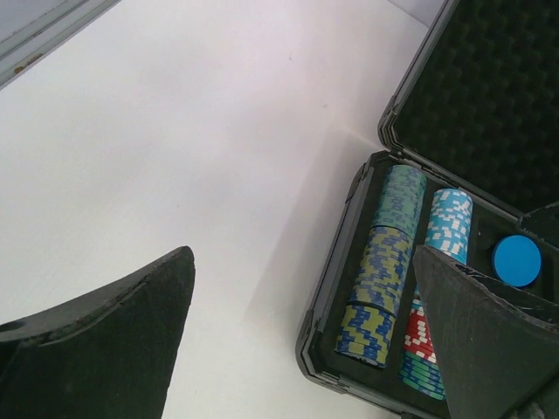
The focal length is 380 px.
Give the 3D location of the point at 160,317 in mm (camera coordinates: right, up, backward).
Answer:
(-36, -33, -116)

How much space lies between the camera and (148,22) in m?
0.401

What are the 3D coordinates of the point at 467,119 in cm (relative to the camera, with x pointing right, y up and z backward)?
(19.0, 9.1, -36.4)

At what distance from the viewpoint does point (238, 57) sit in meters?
0.416

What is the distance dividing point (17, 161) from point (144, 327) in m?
0.268

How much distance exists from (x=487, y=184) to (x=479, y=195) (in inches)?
1.08

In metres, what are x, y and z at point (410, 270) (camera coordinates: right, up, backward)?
(0.107, -0.050, -0.300)

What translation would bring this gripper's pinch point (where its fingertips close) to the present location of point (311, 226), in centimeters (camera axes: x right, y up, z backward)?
(2.0, 0.2, -20.4)

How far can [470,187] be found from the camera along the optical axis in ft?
1.162

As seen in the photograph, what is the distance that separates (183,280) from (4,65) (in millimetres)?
342

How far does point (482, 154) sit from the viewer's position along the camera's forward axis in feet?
1.213

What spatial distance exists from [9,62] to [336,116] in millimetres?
318

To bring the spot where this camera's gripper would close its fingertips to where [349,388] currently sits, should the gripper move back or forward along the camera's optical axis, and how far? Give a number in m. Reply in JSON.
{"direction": "forward", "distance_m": 0.111}

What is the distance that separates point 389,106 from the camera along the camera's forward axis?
369 millimetres

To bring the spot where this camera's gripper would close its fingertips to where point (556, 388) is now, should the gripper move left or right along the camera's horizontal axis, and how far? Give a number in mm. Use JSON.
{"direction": "right", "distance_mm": 38}

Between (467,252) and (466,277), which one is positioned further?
(467,252)

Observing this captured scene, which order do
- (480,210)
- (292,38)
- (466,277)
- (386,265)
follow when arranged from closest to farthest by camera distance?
(466,277), (386,265), (480,210), (292,38)

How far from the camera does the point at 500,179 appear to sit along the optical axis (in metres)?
0.373

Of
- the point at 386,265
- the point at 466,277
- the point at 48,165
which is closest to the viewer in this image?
the point at 466,277

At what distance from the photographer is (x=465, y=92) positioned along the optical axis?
0.359 m

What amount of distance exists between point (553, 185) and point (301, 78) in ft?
0.977

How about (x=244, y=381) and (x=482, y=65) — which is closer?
(x=244, y=381)

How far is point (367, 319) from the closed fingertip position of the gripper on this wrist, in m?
0.137

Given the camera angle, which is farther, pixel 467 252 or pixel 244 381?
pixel 467 252

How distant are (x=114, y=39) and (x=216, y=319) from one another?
0.949 feet

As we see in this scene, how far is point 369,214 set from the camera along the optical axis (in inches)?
12.43

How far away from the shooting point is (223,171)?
1.153ft
